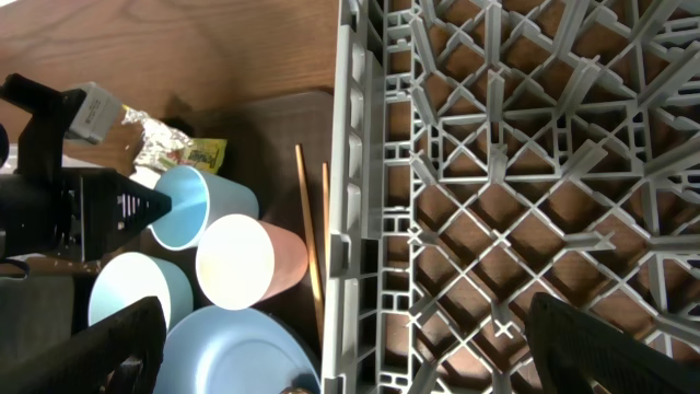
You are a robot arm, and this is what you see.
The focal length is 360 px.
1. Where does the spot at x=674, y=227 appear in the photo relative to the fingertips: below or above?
above
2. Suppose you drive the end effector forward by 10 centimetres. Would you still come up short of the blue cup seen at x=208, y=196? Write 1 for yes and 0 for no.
1
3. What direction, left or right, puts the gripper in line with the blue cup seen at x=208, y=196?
left
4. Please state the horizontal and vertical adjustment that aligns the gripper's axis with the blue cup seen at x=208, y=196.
left by 12.2 centimetres / down by 5.8 centimetres
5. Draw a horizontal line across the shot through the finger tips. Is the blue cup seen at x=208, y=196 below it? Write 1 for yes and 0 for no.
0
